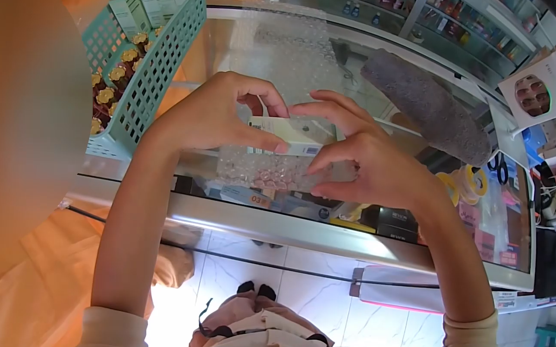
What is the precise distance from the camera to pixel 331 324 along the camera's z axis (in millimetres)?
1135

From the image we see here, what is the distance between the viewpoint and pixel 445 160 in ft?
2.338

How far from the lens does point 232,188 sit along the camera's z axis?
329mm

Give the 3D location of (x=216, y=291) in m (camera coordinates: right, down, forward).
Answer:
(-0.281, 0.551, 1.128)

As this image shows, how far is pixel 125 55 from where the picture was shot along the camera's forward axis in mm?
259

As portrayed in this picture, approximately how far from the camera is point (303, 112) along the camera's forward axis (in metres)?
0.259

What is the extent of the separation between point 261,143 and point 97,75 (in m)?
0.213

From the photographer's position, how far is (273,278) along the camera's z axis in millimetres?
1197

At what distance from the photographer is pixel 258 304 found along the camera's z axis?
1.114 m

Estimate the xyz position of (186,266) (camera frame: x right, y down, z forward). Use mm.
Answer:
(-407, 411, 1075)

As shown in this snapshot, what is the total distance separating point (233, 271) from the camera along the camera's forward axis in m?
1.196

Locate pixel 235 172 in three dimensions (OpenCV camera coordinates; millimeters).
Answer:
(-44, -2, 279)

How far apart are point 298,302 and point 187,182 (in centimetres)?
102.9

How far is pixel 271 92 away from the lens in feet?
0.850

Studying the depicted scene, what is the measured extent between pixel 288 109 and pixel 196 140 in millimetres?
101
